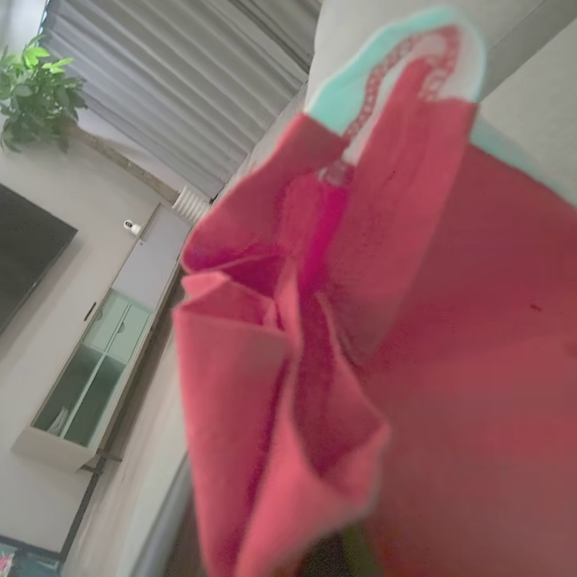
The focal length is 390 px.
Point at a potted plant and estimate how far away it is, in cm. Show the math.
Pixel: (34, 90)
Opposite edges: (12, 150), (52, 61)
Apparent size = sqrt((52 - 12)**2 + (150 - 61)**2) = 98 px
Physical size ~ 75.2 cm
Distance = focal length * physical size / apparent size = 390 * 75.2 / 98 = 299.3 cm
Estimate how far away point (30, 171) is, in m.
3.004
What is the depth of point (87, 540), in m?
1.867
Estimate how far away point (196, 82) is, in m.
3.516
